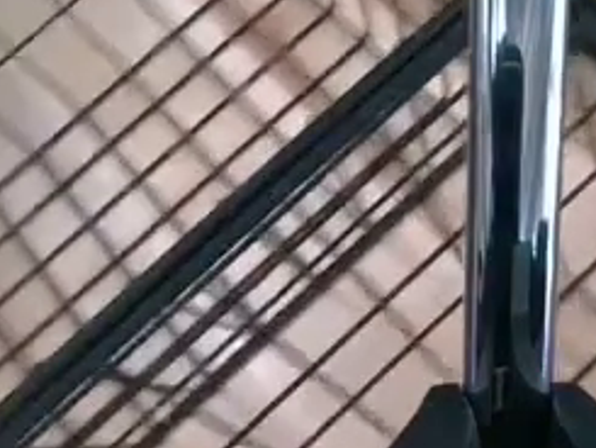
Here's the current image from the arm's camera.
camera depth of pixel [565, 288] (centimetres): 27.6
pixel [288, 351] camera depth (centimetres): 30.8
pixel [93, 108] vs pixel [378, 395] nearer: pixel [378, 395]
